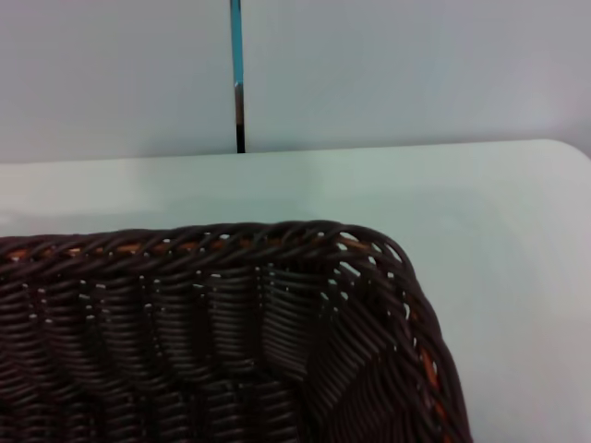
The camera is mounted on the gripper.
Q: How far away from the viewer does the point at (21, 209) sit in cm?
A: 44.3 centimeters
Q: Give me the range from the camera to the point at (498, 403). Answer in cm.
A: 36.6 centimeters
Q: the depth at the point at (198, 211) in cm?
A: 44.3 centimeters
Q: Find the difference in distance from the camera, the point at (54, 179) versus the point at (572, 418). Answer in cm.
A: 10.4 centimeters
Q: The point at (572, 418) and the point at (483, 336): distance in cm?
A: 7.2 centimeters
